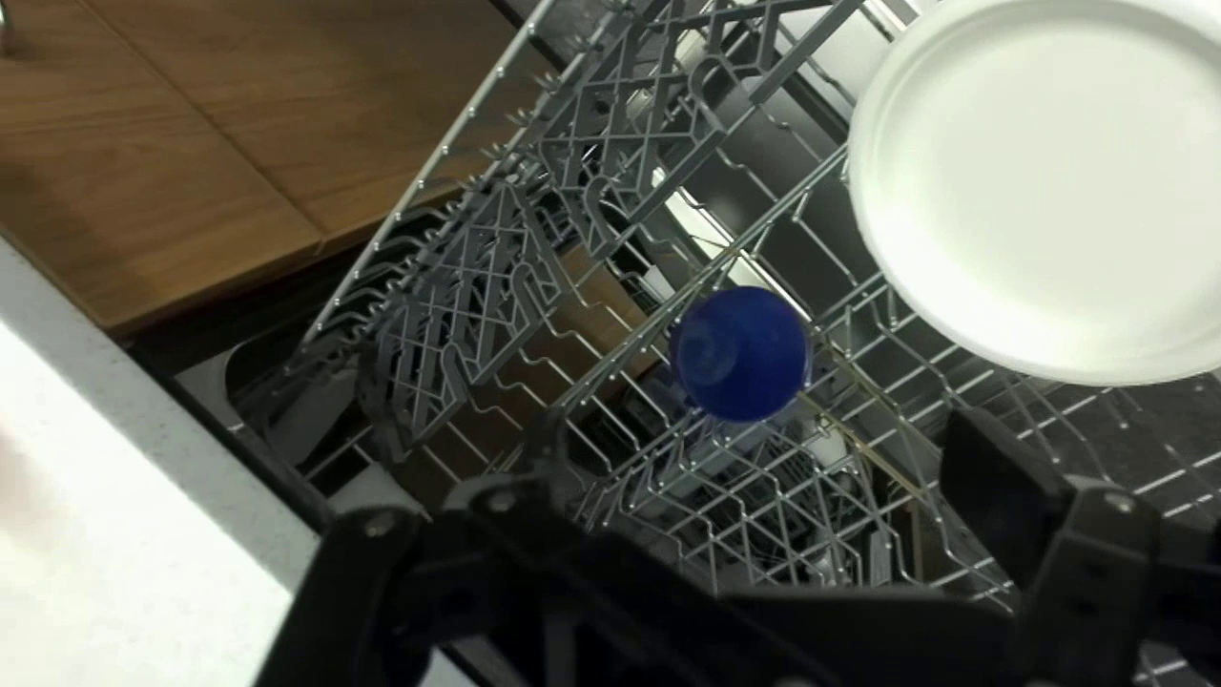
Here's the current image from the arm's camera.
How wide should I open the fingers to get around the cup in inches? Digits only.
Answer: 3.1
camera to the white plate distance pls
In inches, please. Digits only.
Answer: 11.7
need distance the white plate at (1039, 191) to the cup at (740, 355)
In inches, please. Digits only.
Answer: 6.6
